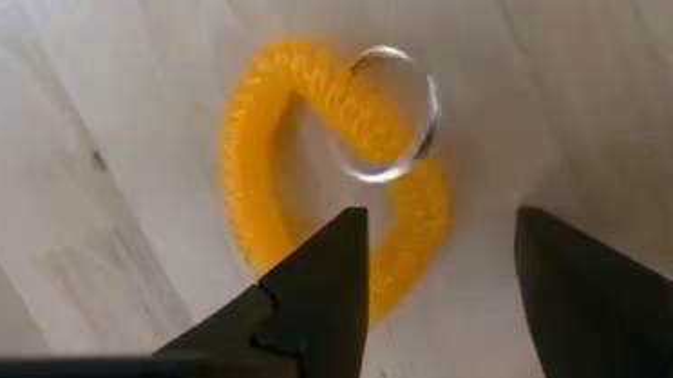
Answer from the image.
> Before grasping the yellow coil at (295, 66), what lateral and vertical alignment move is needed? In millimeters, please. Roughly is fine. Answer in JSON. Positive means right and up.
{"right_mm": -28, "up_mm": 31}
> So how far away from us is the yellow coil at (295, 66) in this picture? In millimeters, please. Roughly is fine. Answer in JSON.
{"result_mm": 102}
